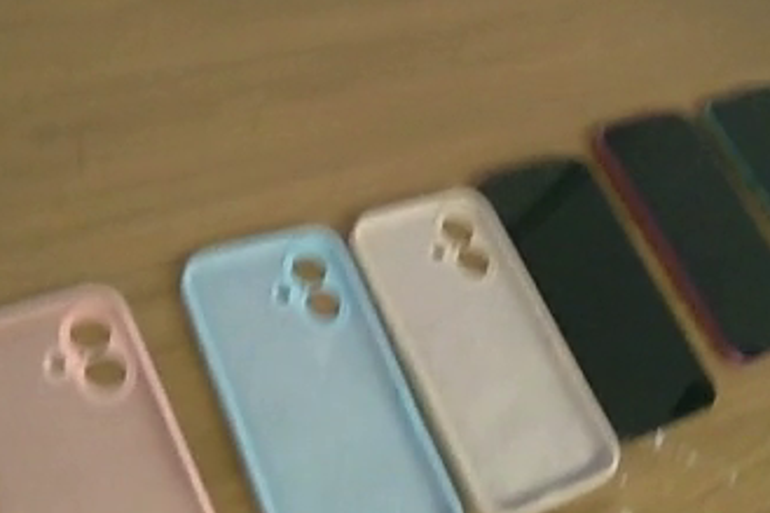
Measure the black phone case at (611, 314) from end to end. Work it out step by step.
Physical span ≈ 14.5 cm
Edge pixels: (527, 164), (670, 419)
Apparent span = √((670 − 527)² + (419 − 164)²) = 292 px
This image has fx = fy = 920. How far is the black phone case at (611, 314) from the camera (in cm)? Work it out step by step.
Distance = focal length × physical span / apparent span = 920 × 14.5 / 292 = 45.7 cm
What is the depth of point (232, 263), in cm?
40.2
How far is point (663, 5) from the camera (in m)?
0.585
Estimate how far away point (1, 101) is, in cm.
41.2
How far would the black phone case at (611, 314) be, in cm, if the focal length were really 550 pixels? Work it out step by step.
Distance = focal length × physical span / apparent span = 550 × 14.5 / 292 = 27.3 cm
